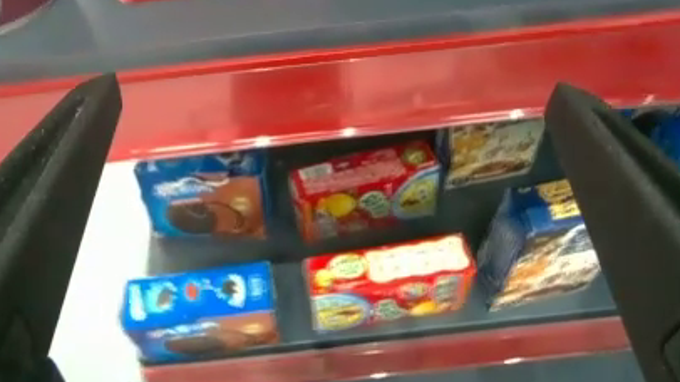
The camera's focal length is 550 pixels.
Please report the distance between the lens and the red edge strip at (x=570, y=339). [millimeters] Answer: 499mm
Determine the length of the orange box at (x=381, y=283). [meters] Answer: 0.139m
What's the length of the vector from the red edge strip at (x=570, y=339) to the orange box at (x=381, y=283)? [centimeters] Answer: 19.8cm
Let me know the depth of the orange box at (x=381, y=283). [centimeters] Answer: 45.1cm
